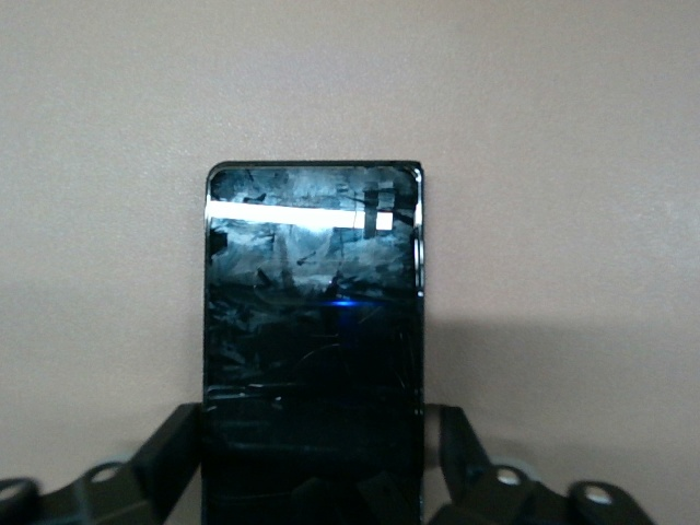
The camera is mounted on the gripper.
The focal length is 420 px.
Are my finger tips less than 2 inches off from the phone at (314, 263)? No.
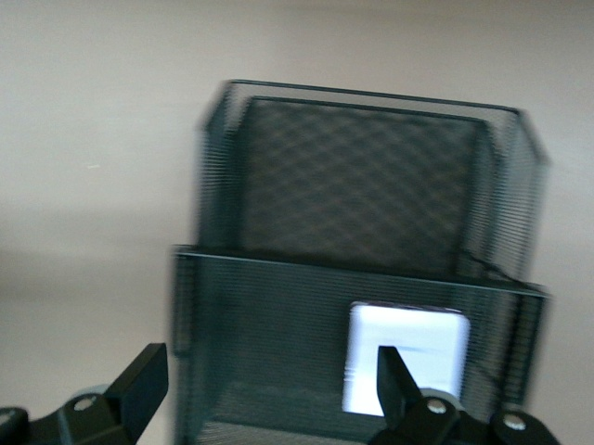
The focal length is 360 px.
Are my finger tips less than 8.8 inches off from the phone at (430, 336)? Yes.
